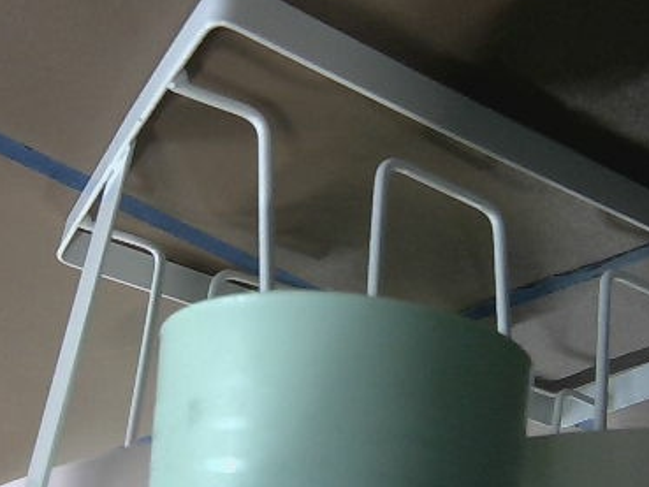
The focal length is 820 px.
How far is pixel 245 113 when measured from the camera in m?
0.205

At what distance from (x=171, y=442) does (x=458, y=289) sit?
17.2 centimetres

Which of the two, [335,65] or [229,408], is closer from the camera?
[229,408]

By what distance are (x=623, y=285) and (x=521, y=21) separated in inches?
5.13

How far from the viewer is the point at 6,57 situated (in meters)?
0.212

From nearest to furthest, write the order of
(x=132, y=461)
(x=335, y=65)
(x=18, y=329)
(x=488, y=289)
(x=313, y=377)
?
(x=313, y=377) → (x=335, y=65) → (x=132, y=461) → (x=488, y=289) → (x=18, y=329)

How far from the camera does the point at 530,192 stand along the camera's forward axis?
244 mm

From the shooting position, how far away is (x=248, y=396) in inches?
5.20

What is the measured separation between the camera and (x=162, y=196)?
10.27 inches

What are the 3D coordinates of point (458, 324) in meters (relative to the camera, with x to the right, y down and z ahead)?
(0.022, 0.014, 0.137)

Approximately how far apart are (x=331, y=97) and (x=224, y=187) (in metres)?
0.054

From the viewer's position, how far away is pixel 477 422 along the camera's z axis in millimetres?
135

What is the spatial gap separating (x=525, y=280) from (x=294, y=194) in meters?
0.090

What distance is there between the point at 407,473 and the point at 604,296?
0.478 feet

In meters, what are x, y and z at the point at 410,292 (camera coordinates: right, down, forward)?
(0.031, 0.018, 0.301)

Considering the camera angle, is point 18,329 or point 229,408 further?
point 18,329

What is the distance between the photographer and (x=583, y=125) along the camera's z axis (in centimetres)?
21.7

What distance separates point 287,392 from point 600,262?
0.172 meters

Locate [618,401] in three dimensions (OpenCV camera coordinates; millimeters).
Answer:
(120, 65, 338)

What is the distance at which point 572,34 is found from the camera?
19.1cm

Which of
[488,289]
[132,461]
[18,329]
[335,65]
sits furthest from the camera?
[18,329]

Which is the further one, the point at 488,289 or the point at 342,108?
the point at 488,289

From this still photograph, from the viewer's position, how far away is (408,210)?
25.7 centimetres
